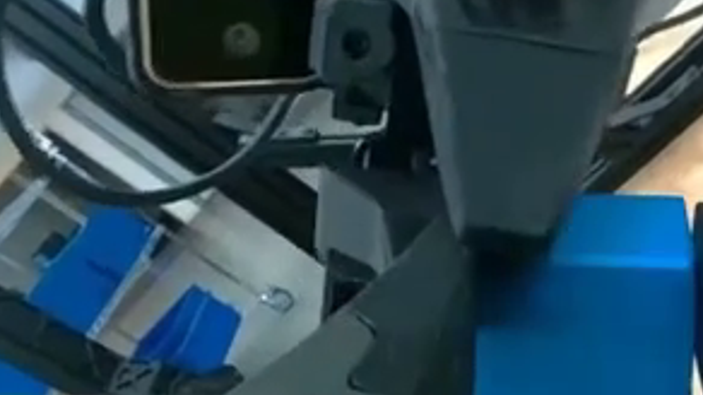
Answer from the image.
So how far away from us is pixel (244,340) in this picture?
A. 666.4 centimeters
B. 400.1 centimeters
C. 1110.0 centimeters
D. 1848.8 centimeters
B. 400.1 centimeters

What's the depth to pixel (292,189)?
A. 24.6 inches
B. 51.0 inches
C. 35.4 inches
A. 24.6 inches

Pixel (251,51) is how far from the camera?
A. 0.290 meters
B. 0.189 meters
B. 0.189 meters

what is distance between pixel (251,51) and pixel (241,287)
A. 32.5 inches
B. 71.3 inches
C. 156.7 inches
C. 156.7 inches

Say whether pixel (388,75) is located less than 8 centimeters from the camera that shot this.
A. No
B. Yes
A. No

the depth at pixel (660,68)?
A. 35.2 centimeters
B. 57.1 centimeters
B. 57.1 centimeters

